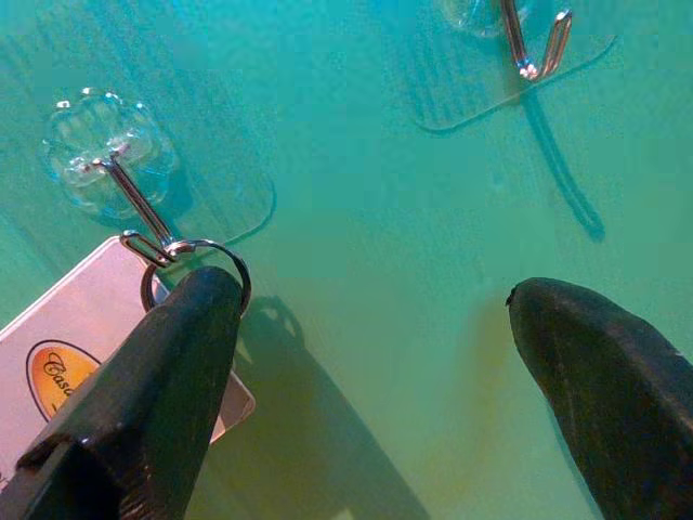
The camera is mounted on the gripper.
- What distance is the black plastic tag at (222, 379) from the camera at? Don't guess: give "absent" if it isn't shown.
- absent
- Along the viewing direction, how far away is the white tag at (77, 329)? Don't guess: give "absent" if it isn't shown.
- ~10.0 centimeters
